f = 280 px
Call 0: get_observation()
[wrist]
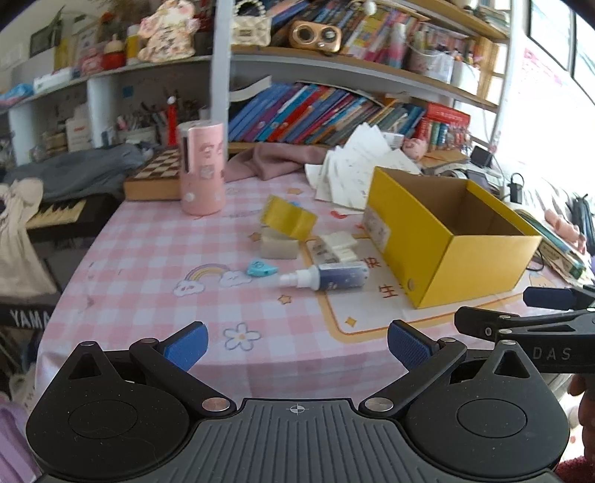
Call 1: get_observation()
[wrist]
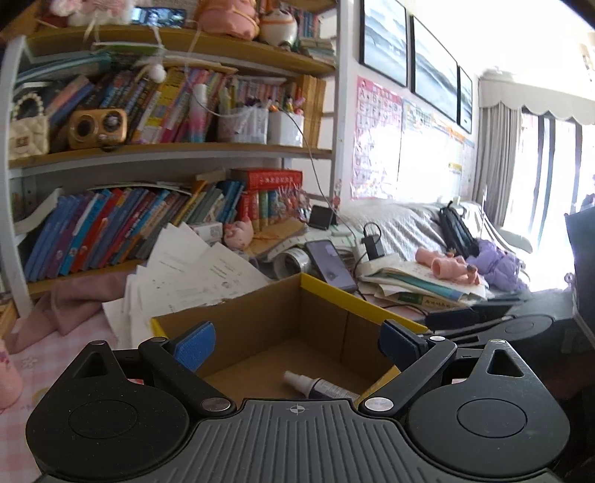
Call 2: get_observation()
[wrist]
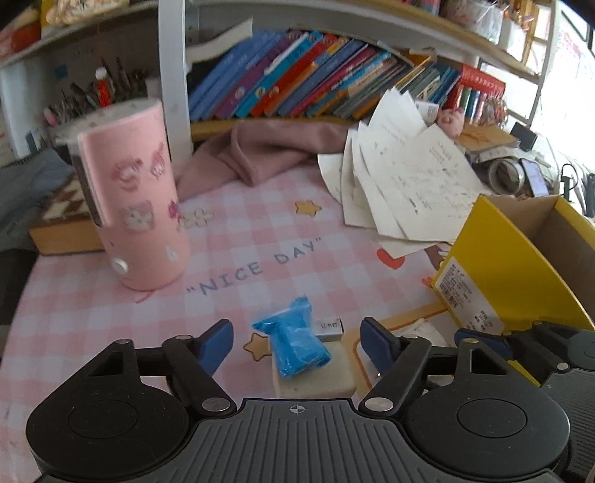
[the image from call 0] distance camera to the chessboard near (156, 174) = 51.5 cm
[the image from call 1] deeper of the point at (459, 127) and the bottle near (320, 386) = the point at (459, 127)
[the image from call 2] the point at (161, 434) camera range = 4.6 cm
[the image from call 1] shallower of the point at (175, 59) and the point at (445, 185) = the point at (175, 59)
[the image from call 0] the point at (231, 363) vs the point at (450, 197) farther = the point at (450, 197)
